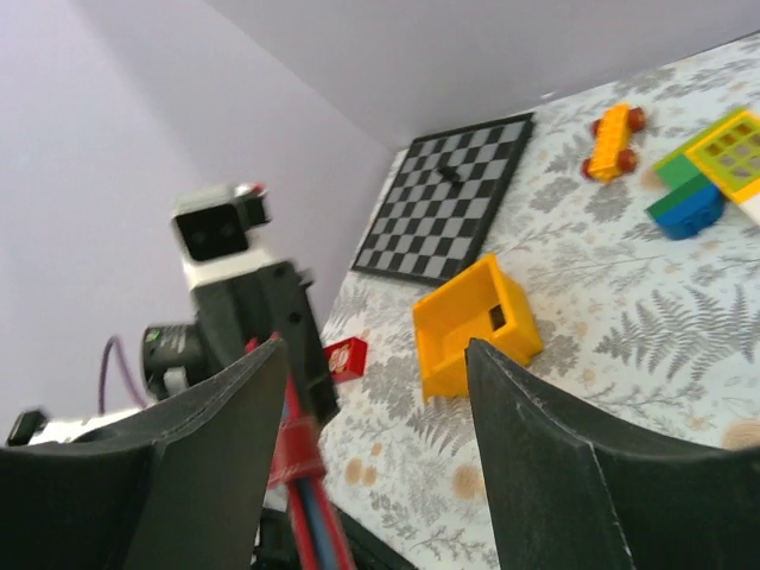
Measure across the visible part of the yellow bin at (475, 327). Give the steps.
Actual span ≈ 16.3 cm
Edge pixels: (418, 354), (527, 299)
Span in the image = √((527 − 418)² + (354 − 299)²) = 122 px
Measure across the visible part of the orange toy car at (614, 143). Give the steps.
Actual span ≈ 10.8 cm
Edge pixels: (605, 182), (625, 102)
Span in the image = √((625 − 605)² + (182 − 102)²) = 82 px
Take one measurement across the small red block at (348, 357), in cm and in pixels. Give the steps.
Actual span ≈ 7.2 cm
Edge pixels: (344, 340), (354, 378)
Span in the image = √((354 − 344)² + (378 − 340)²) = 39 px
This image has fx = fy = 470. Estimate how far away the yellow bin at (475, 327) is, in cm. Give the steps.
Depth = focal length × actual span / span in the image = 470 × 16.3 / 122 = 62.8 cm
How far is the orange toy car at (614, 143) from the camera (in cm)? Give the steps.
Depth = focal length × actual span / span in the image = 470 × 10.8 / 82 = 61.9 cm
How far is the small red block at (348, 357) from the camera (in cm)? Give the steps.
Depth = focal length × actual span / span in the image = 470 × 7.2 / 39 = 86.8 cm
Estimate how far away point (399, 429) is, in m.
0.68
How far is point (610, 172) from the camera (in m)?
0.57
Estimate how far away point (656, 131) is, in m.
0.57
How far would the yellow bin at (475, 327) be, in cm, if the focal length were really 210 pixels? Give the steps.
Depth = focal length × actual span / span in the image = 210 × 16.3 / 122 = 28.1 cm
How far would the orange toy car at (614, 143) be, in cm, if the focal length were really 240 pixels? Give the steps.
Depth = focal length × actual span / span in the image = 240 × 10.8 / 82 = 31.6 cm
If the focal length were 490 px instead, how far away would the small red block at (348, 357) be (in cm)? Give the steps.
Depth = focal length × actual span / span in the image = 490 × 7.2 / 39 = 90.5 cm
